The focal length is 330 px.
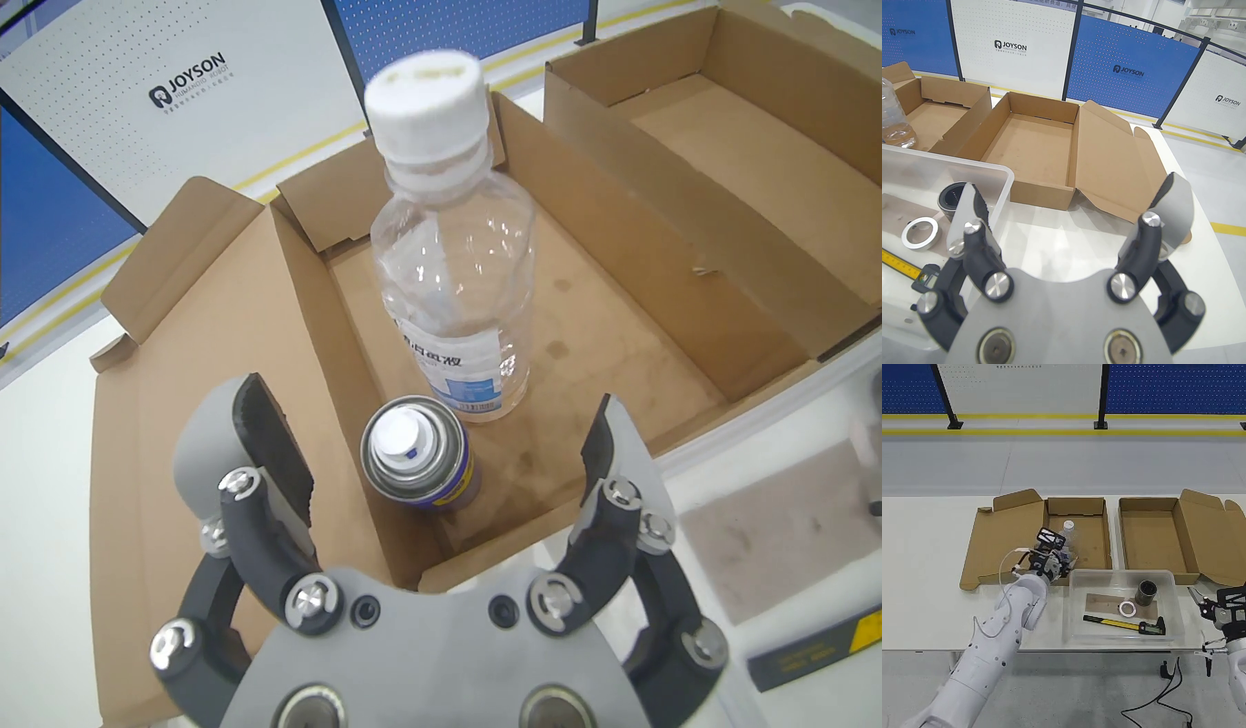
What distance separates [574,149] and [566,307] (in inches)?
4.33

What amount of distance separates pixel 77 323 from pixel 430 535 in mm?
2737

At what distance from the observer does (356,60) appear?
5.360 ft

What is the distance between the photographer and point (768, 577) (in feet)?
0.515

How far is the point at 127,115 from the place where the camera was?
1435 mm

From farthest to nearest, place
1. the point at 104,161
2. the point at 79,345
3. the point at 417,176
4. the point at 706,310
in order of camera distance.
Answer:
the point at 104,161 → the point at 79,345 → the point at 706,310 → the point at 417,176

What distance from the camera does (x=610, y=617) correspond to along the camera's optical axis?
169 millimetres

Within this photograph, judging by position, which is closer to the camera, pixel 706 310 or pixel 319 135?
pixel 706 310

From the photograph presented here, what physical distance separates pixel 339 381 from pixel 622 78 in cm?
40.6

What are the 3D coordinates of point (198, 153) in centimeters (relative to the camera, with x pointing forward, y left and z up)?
(169.5, 128.2, 122.2)

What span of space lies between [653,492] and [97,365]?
18.75 inches

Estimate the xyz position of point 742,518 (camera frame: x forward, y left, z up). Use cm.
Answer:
(17.1, -17.1, -7.7)

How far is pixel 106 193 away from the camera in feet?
5.412

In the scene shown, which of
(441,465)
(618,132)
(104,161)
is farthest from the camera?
(104,161)

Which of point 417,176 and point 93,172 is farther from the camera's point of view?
point 93,172

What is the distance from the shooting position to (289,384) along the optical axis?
20.1cm

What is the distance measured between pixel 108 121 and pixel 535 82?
87.05 inches

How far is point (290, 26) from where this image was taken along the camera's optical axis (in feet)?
4.671

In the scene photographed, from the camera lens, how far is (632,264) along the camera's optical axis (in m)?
0.223

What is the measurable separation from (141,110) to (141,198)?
47.1 cm

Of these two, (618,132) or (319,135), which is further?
(319,135)

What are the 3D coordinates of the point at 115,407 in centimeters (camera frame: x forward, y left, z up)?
(30.2, 30.8, -2.7)

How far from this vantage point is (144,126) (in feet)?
4.912
